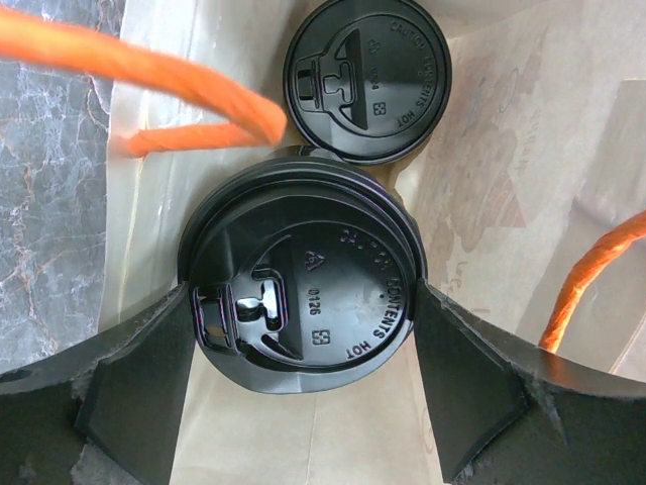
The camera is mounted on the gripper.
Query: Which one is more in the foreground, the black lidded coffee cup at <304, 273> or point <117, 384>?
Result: Point <117, 384>.
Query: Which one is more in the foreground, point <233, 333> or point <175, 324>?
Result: Point <175, 324>.
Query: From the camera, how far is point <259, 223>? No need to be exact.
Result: Approximately 13 cm.
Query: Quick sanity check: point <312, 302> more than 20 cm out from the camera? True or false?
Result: False.
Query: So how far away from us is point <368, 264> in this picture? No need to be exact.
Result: Approximately 14 cm.
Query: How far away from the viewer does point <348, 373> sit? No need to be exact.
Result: Approximately 14 cm.
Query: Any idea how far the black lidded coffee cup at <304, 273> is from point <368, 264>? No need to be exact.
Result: Approximately 2 cm.
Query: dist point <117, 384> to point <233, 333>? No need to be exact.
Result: Approximately 6 cm.
